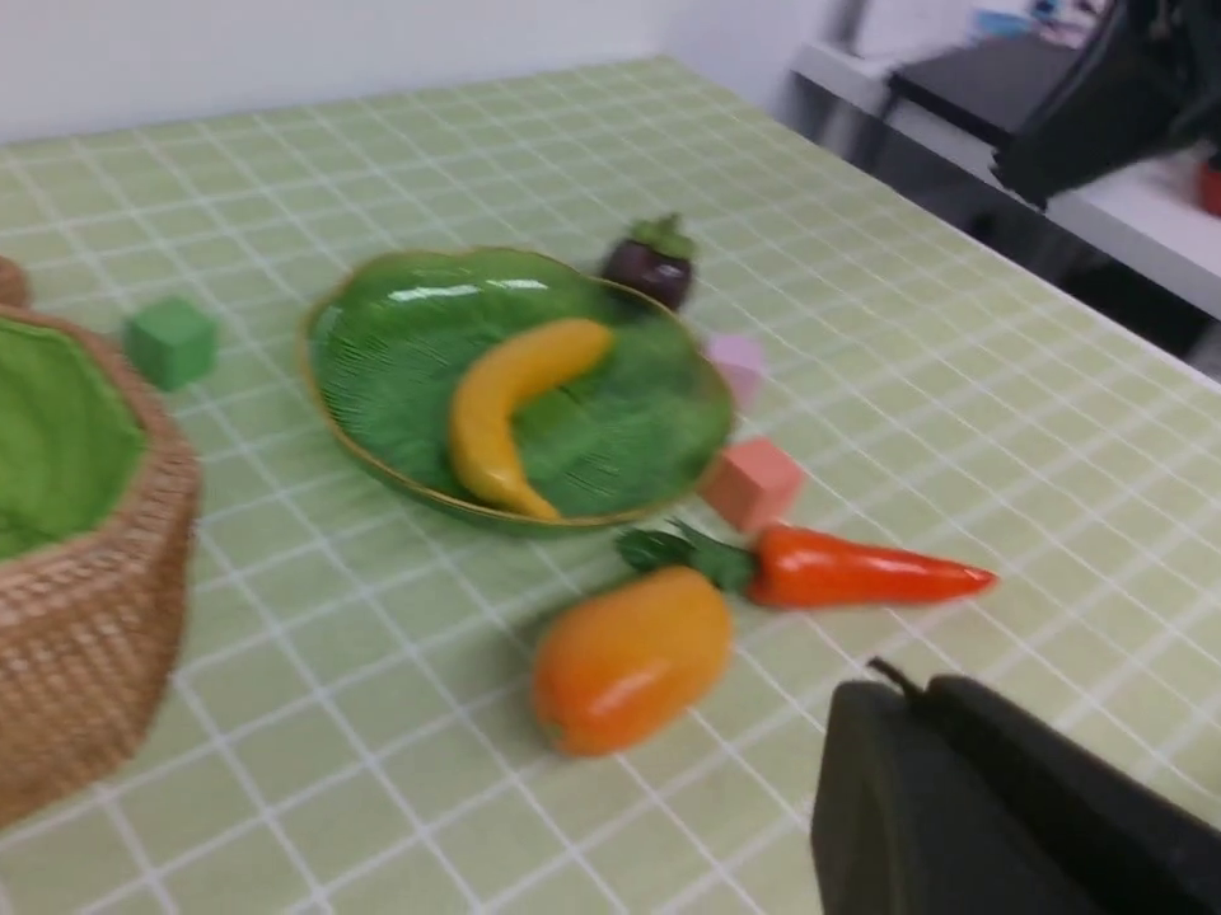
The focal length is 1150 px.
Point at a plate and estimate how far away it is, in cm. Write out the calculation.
Pixel: (622, 436)
Edges: (311, 309), (709, 469)
Size in the image = sqrt((709 - 311)^2 + (469 - 309)^2) = 429 px
Actual size ≈ 24.5 cm
Distance from the camera = focal length * actual size / size in the image = 1150 * 24.5 / 429 = 65.7 cm
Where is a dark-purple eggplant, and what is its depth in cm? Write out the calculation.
Pixel: (650, 258)
Edges: (625, 239), (693, 270)
Size in the image = sqrt((693 - 625)^2 + (270 - 239)^2) = 75 px
Actual size ≈ 4.6 cm
Distance from the camera = focal length * actual size / size in the image = 1150 * 4.6 / 75 = 70.5 cm
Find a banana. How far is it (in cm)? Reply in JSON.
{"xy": [532, 364], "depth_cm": 64.1}
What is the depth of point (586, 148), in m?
1.010
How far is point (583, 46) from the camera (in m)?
1.123
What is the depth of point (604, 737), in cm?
47.8
